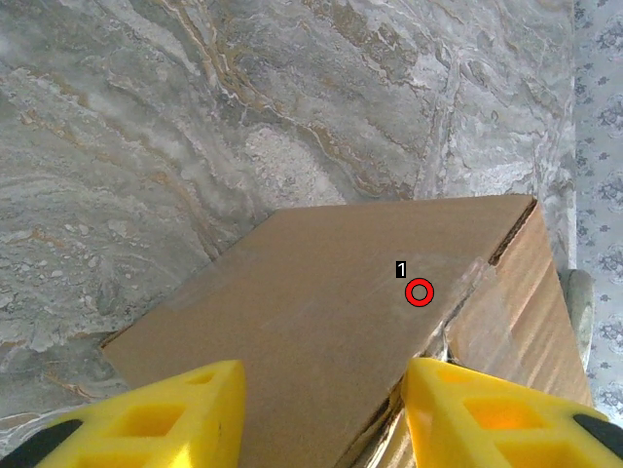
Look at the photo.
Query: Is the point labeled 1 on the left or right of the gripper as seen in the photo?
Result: Right
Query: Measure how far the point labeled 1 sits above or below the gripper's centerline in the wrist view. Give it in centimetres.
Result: 0.6 cm up
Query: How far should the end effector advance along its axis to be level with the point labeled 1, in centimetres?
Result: 2.8 cm
